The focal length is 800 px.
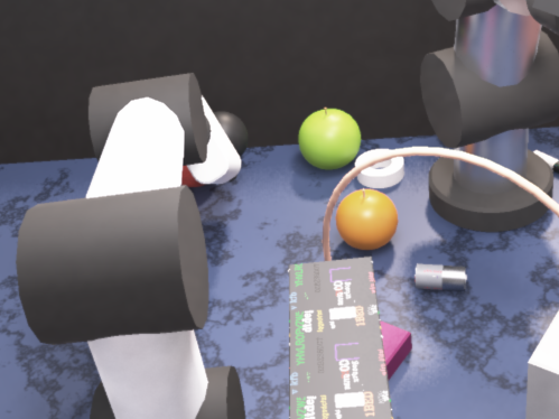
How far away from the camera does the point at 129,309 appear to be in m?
0.442

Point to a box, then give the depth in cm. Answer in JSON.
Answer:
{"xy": [341, 394], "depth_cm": 47.4}

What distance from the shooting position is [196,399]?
0.520 metres

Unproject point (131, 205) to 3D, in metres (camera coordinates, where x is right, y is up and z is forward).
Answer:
(-0.084, 0.002, 0.453)

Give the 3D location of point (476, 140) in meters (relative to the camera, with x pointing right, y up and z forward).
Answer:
(0.211, 0.074, 0.863)

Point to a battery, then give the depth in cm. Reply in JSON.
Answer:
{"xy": [556, 165], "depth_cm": 97.6}

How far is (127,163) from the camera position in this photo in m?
0.551

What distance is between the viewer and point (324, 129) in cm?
101.2

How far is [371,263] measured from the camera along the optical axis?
56.1cm

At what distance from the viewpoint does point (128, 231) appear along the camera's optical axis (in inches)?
17.33

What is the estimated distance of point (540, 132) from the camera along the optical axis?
3.470 ft

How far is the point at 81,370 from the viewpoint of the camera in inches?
32.85
